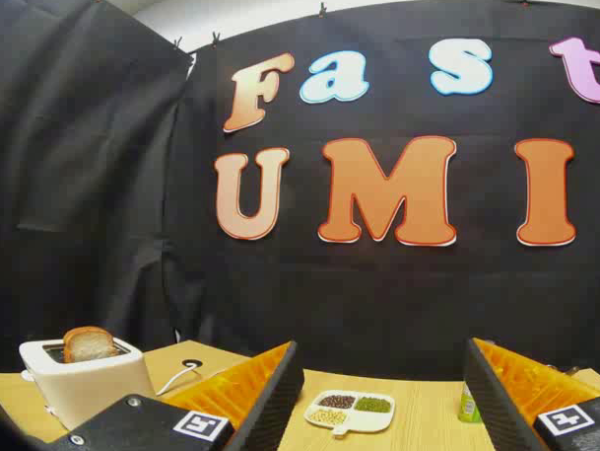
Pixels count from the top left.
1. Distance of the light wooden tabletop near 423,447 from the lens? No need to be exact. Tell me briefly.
36 cm.
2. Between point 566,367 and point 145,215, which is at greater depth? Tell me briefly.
Point 145,215 is further away.
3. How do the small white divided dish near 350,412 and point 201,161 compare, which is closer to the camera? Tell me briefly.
Closer: the small white divided dish near 350,412
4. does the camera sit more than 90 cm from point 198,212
yes
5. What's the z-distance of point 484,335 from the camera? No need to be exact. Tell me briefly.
Estimated at 67 cm.
